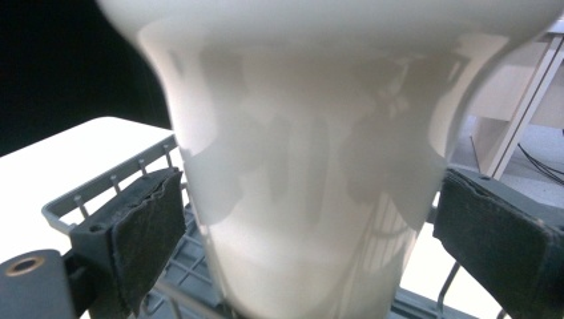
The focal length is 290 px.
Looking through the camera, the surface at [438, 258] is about 10 inches away.
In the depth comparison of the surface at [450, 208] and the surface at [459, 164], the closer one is the surface at [450, 208].
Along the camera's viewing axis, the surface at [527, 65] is 45 inches out.
